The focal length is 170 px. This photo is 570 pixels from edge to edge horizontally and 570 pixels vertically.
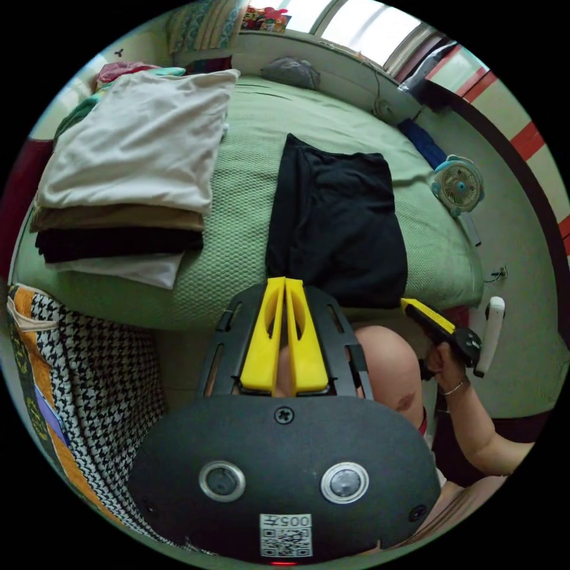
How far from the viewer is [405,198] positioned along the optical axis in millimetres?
270

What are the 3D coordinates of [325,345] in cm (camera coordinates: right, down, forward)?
(1.8, 2.7, 7.9)

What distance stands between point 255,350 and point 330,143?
0.365 m

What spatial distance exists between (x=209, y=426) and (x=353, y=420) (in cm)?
4.9

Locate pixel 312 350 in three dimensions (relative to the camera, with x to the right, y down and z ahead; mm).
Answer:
(12, 29, 78)

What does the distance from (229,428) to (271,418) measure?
15 mm

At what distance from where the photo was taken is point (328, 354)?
0.075m

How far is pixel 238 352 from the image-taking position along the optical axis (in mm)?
73

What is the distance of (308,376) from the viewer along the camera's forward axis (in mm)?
67

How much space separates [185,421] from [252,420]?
0.025 m

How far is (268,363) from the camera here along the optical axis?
7.1cm

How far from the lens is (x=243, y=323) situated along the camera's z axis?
0.284ft

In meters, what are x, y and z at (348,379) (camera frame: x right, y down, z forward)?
(0.026, 0.039, 0.065)

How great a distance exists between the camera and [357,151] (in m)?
0.255

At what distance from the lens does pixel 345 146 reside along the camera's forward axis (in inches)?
9.87

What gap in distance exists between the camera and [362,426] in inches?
1.69

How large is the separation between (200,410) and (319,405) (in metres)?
0.042
